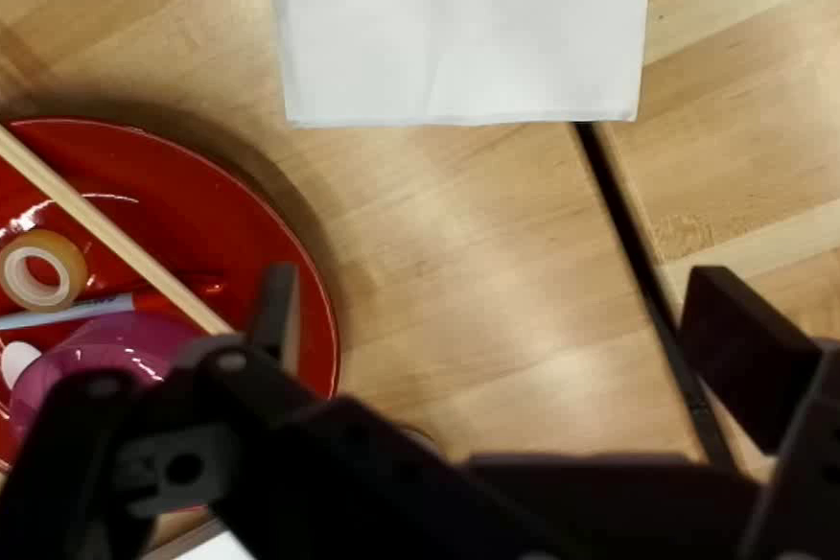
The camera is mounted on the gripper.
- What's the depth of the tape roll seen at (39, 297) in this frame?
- About 38.8 cm.
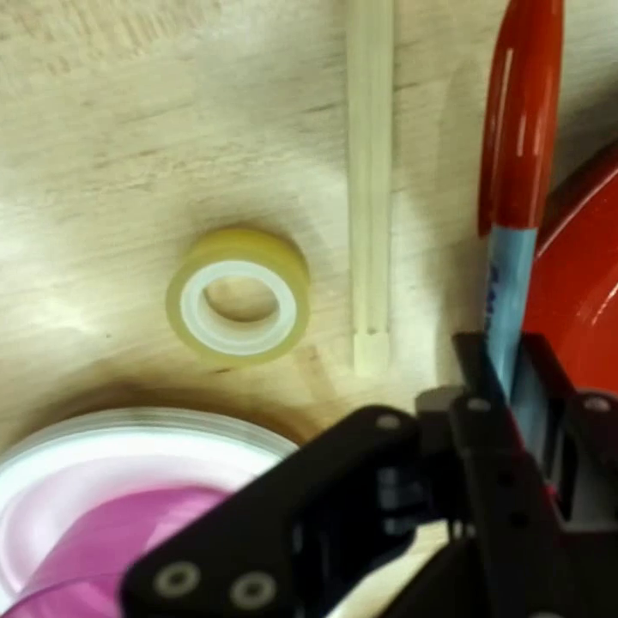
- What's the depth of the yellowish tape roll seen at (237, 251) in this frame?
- About 19.3 cm.
